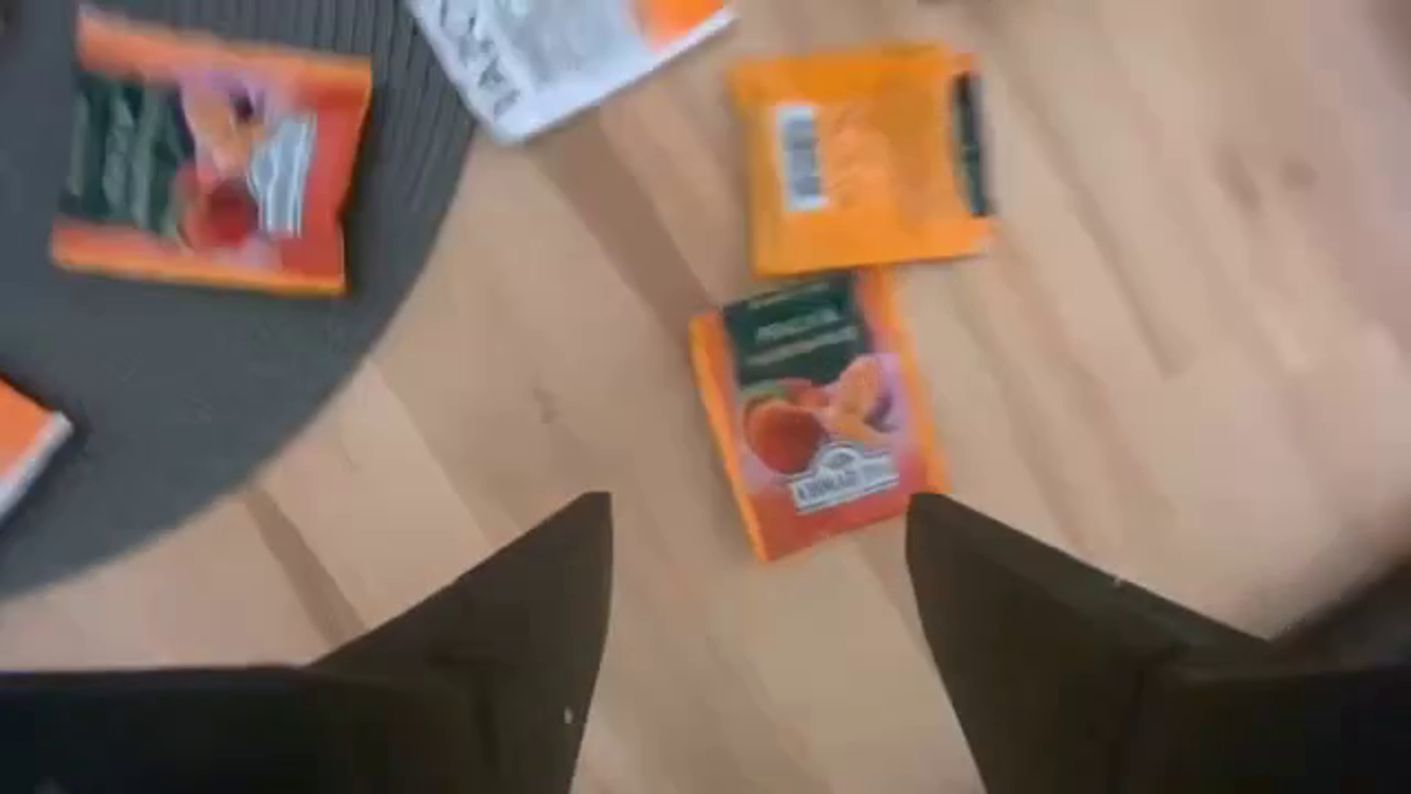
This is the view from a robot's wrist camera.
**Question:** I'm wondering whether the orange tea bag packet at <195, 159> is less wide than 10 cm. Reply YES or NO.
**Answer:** YES

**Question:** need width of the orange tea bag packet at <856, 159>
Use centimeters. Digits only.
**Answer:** 7

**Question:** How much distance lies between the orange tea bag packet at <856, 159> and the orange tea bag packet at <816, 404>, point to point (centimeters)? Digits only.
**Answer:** 7

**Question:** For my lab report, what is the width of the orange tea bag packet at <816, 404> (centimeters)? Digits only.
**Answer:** 6

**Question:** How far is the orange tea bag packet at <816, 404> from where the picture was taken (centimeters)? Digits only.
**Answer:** 21

